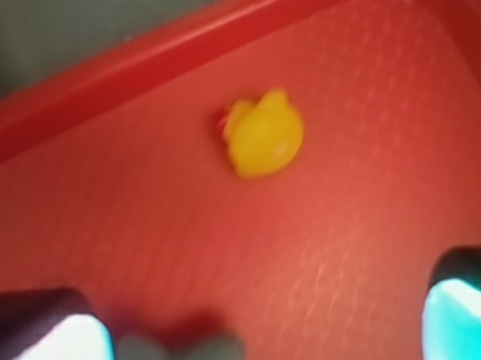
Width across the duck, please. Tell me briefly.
My estimate is 3.0 centimetres.
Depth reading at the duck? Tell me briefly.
The duck sits about 15.5 centimetres away.
